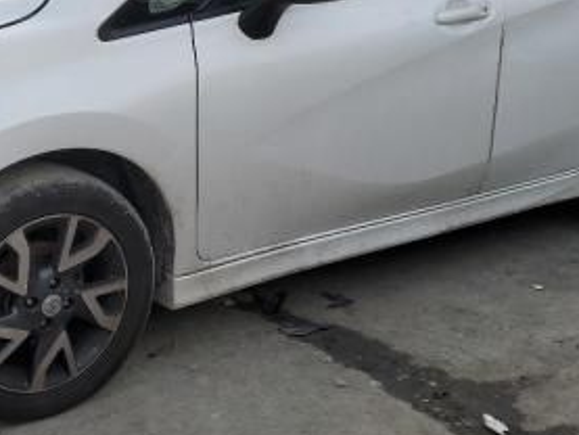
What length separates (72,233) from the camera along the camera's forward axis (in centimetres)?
322

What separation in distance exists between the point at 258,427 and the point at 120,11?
1279 millimetres

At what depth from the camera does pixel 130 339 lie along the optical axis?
11.4 ft

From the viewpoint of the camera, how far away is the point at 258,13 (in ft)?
11.3

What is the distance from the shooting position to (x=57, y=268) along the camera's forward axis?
3237 millimetres

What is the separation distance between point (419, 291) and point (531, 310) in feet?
1.34

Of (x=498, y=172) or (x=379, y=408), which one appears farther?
(x=498, y=172)

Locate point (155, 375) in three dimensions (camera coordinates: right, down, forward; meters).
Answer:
(-0.43, 0.50, 3.68)

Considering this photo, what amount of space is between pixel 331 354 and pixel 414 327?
40cm

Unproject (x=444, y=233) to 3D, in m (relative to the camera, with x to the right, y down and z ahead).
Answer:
(0.60, 0.06, 4.60)

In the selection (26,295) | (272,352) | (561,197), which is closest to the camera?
(26,295)

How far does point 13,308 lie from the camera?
321cm

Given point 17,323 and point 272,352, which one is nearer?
point 17,323

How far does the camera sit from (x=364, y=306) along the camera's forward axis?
430cm

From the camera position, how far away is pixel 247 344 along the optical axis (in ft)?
12.9

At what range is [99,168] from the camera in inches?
133

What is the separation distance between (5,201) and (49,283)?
307 mm

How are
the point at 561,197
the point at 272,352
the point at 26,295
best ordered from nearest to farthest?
the point at 26,295 → the point at 272,352 → the point at 561,197

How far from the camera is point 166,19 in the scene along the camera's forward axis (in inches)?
132

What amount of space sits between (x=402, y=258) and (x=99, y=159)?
1.77m

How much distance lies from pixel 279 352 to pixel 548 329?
1.01 m

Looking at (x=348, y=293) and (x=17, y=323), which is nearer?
(x=17, y=323)

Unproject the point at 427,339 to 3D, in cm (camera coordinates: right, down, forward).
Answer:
(47, 42, 408)
